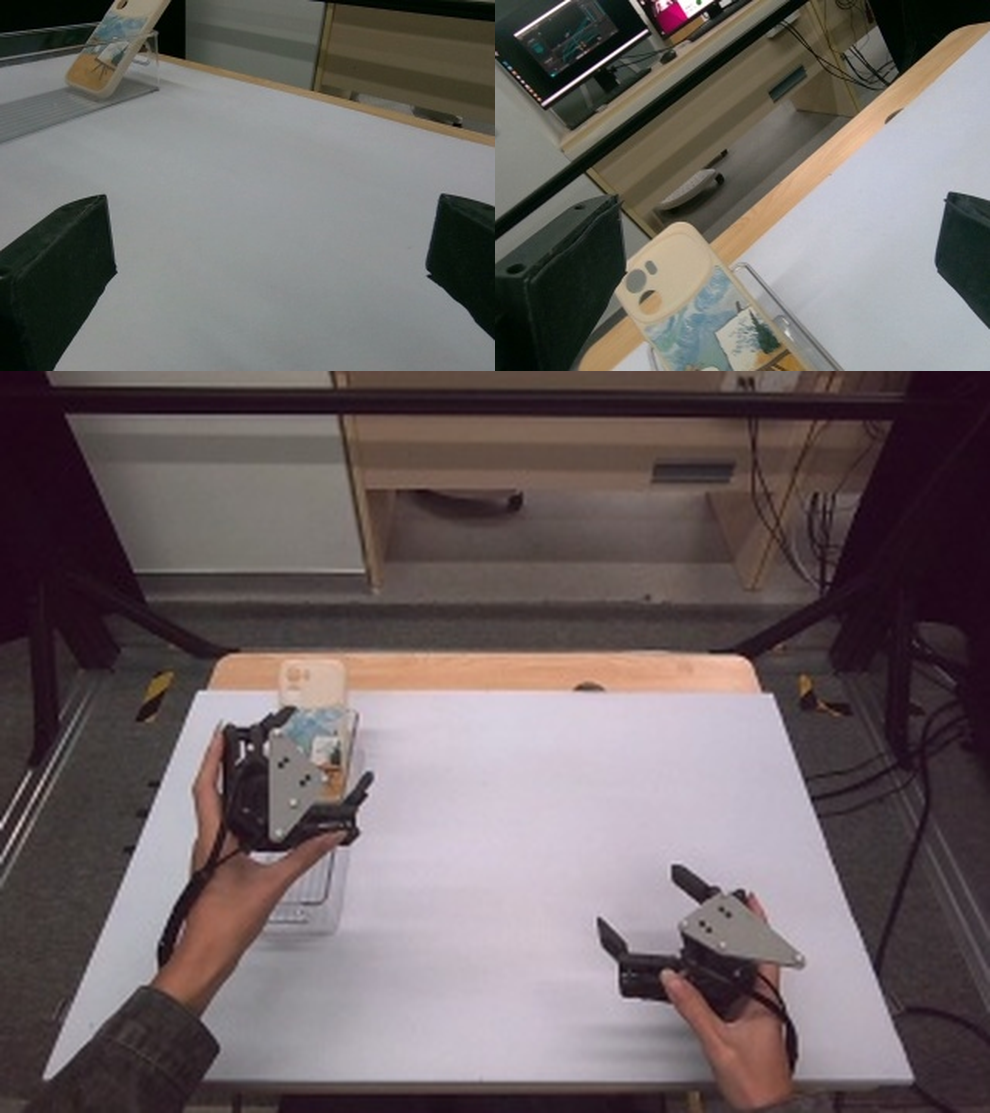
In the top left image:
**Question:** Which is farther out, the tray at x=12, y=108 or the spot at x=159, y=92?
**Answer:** The spot at x=159, y=92

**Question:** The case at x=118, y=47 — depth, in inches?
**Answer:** 16.1 in

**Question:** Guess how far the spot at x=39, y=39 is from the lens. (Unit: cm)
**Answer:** 38.1 cm

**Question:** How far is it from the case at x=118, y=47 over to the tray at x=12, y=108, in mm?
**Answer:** 140 mm

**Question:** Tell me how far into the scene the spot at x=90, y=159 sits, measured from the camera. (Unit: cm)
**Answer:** 29.7 cm

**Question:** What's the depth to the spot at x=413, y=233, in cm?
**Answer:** 24.2 cm

